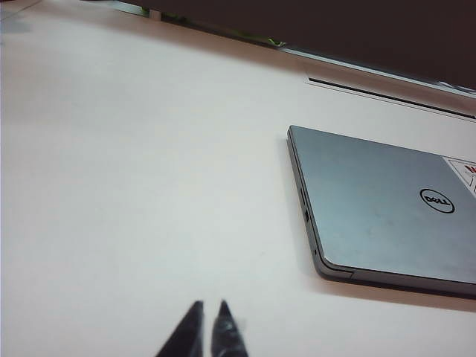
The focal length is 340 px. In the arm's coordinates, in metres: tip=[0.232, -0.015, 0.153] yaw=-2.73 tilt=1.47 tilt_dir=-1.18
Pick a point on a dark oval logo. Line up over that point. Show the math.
Dark oval logo: at (433, 198)
Where the gripper would land: below the image
Error right in the image ≈ 0.251 m
Error up in the image ≈ 0.253 m
Image right, in the arm's axes = (cos(yaw), sin(yaw)) = (cos(-2.73), sin(-2.73)) = (-0.916, -0.400)
Image up, in the arm's axes = (-sin(yaw), cos(yaw)) = (0.400, -0.916)
Move = error right * image right + error up * image up = 0.251 * (-0.916, -0.400) + 0.253 * (0.400, -0.916) = (-0.129, -0.332) m
Goal = tip + move = (0.232, -0.015) + (-0.129, -0.332) = (0.103, -0.347) m
Distance to move = sqrt((-0.129)^2 + (-0.332)^2) = 0.356 m
Lined up before moving (within 0.02 m)? 0.356 >= 0.02, so no
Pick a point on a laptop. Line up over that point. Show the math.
Laptop: at (389, 211)
Where the gripper would land: below the image
Error right in the image ≈ 0.183 m
Error up in the image ≈ 0.214 m
Image right, in the arm's axes = (cos(yaw), sin(yaw)) = (cos(-2.73), sin(-2.73)) = (-0.916, -0.400)
Image up, in the arm's axes = (-sin(yaw), cos(yaw)) = (0.400, -0.916)
Move = error right * image right + error up * image up = 0.183 * (-0.916, -0.400) + 0.214 * (0.400, -0.916) = (-0.082, -0.269) m
Goal = tip + move = (0.232, -0.015) + (-0.082, -0.269) = (0.150, -0.284) m
Distance to move = sqrt((-0.082)^2 + (-0.269)^2) = 0.281 m
Lined up before moving (within 0.02 m)? 0.281 >= 0.02, so no
